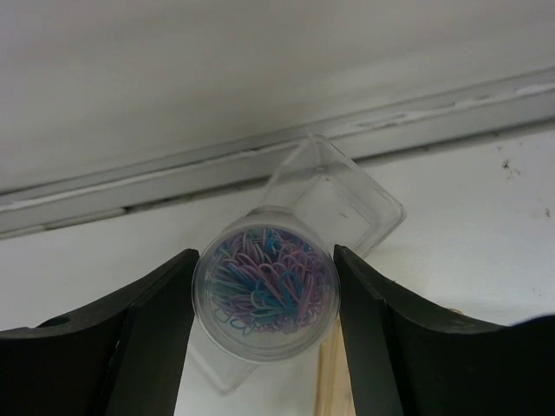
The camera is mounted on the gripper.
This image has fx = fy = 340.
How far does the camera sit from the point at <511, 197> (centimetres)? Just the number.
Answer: 26.2
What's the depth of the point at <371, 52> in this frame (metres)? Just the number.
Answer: 0.229
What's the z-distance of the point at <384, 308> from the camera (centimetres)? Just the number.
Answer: 8.2
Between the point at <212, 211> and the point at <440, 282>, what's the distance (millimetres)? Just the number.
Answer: 193
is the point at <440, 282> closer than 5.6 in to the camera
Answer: no
